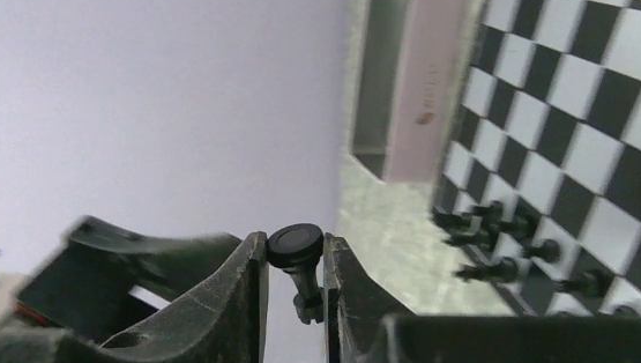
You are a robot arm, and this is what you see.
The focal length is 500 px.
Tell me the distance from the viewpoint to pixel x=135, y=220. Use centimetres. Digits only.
73.0
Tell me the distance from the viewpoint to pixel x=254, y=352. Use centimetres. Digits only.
12.6
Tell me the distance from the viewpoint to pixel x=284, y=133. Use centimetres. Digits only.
77.2
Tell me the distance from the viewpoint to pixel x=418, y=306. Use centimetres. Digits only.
52.5
